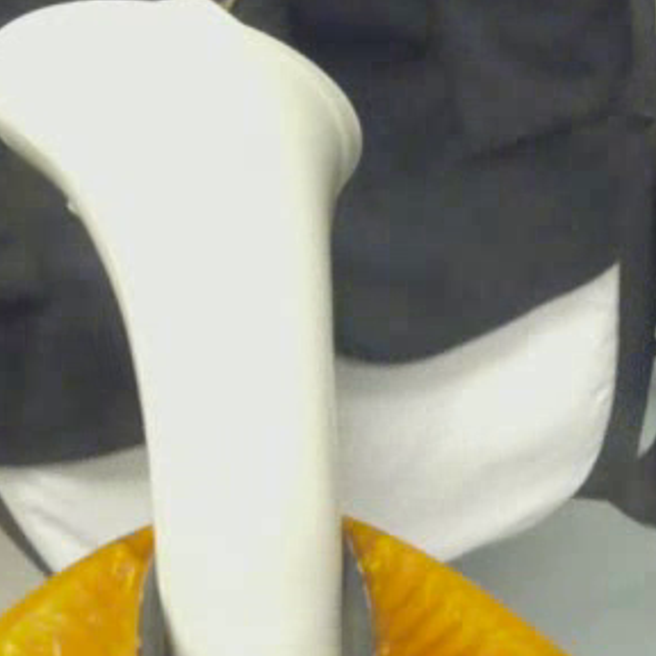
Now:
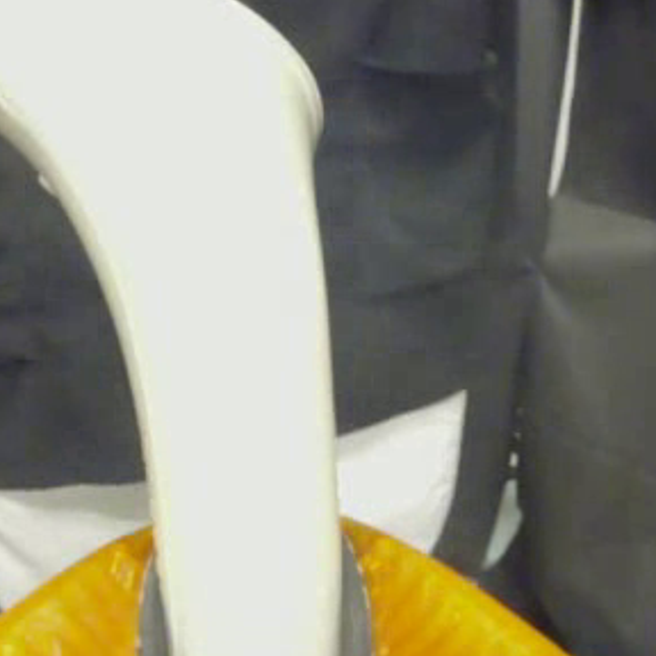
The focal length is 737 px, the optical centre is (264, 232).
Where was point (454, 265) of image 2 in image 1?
[582, 100]
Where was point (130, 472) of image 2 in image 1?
hidden
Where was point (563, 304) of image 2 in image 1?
out of view
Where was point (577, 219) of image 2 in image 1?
out of view
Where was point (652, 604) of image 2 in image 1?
out of view
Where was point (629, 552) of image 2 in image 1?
out of view
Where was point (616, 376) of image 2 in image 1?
out of view
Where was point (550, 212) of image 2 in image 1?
out of view
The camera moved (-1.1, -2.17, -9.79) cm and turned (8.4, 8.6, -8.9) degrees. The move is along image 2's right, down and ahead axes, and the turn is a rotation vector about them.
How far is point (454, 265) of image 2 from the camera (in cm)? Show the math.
Same point in image 1: (582, 100)
Lens distortion: too large to triangulate
Depth ≈ 42.5 cm
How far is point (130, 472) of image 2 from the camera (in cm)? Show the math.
Same point in image 1: hidden, so can't triangulate
Depth ≈ 37.7 cm
